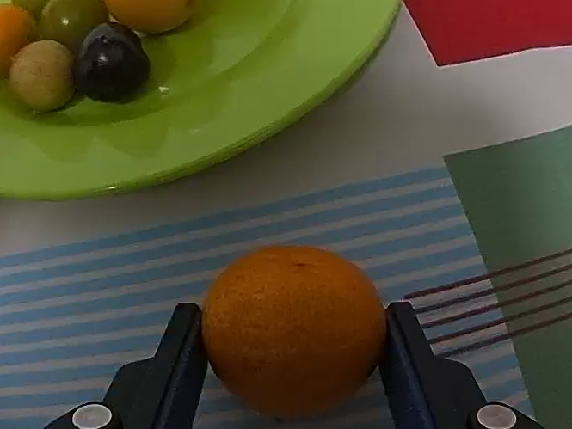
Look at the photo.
Of the two, the orange at (292, 318) and the lime-green plate, which one is farther back?

The lime-green plate

Measured side to side, is the orange at (292, 318) larger than 0.9 in? Answer yes or no.

Yes

How far does the lime-green plate at (273, 39) sit from the orange at (292, 318), in inches?

~4.4 in

